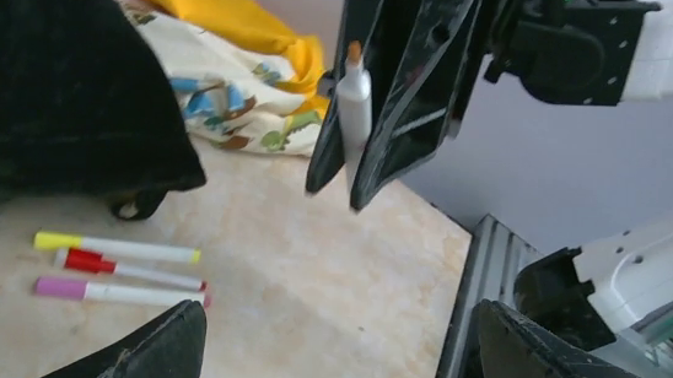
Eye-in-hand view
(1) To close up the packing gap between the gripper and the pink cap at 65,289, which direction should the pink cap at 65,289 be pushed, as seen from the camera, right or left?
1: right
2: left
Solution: 1: right
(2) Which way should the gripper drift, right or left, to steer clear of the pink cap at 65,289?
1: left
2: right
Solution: 2: right
